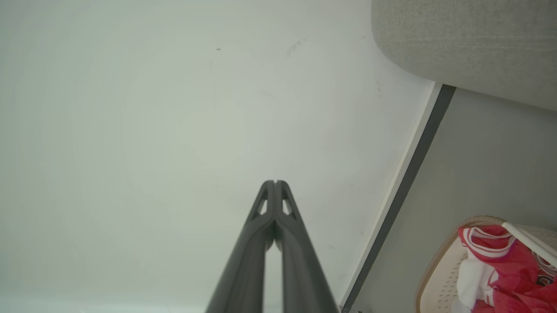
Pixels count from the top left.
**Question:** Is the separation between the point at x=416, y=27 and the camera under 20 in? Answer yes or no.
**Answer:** yes

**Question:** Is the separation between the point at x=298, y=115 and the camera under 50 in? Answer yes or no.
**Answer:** yes

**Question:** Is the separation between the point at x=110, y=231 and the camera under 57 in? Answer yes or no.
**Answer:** yes

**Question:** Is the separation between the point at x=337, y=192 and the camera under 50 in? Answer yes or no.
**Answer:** yes

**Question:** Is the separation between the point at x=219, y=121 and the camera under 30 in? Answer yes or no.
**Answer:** yes

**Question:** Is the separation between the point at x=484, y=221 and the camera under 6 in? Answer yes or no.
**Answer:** no

